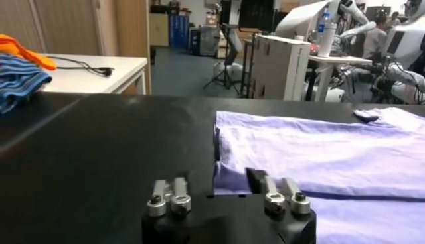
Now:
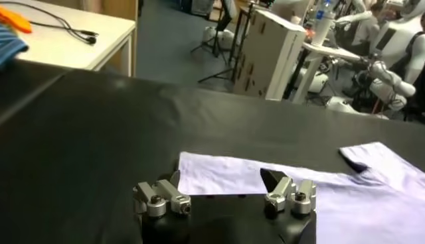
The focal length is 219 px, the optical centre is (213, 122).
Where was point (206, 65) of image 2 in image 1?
[219, 97]
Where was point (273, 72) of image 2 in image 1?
[285, 88]
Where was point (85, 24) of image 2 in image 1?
[103, 64]
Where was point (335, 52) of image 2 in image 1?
[344, 59]
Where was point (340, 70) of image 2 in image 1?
[356, 84]
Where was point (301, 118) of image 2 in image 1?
[319, 111]
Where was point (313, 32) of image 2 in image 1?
[317, 46]
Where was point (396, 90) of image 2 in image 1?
[421, 89]
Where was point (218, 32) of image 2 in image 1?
[226, 66]
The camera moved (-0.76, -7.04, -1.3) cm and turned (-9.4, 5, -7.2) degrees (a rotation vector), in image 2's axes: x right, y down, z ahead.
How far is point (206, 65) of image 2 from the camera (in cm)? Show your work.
Match in image 1: (219, 97)
Lens distortion: small
With the camera's turn undone = (219, 97) rotated by (9.4, -5, 7.2) degrees = (205, 59)
Shift in y = 59 - 65 = -6 px, too small to triangulate
Depth by eye ≈ 299.6 cm
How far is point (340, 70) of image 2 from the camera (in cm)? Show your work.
Match in image 1: (356, 84)
Lens distortion: small
With the camera's turn undone = (356, 84) rotated by (9.4, -5, 7.2) degrees = (340, 66)
Shift in y = 66 - 70 = -4 px, too small to triangulate
Depth by eye ≈ 408.8 cm
